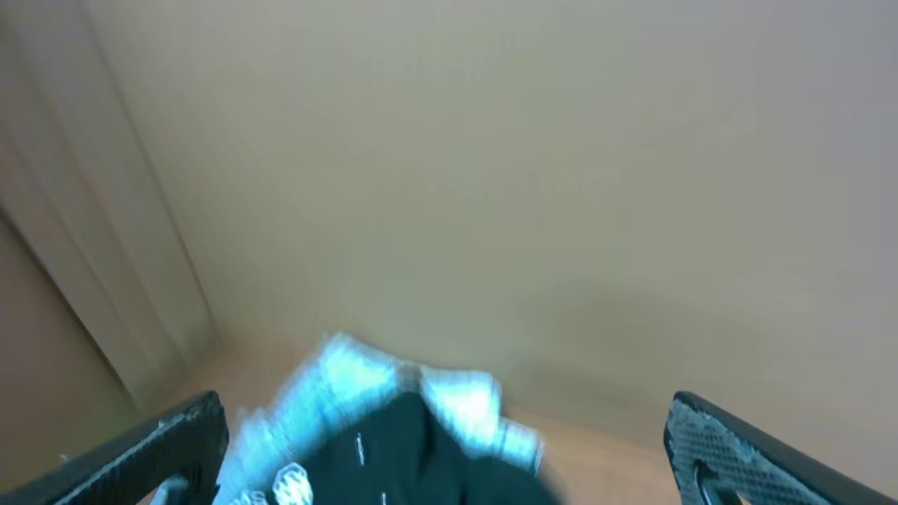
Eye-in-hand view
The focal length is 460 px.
Work out how far the gripper fingertips are from the dark garment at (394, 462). Report lengths in inches. Digits only.
10.3
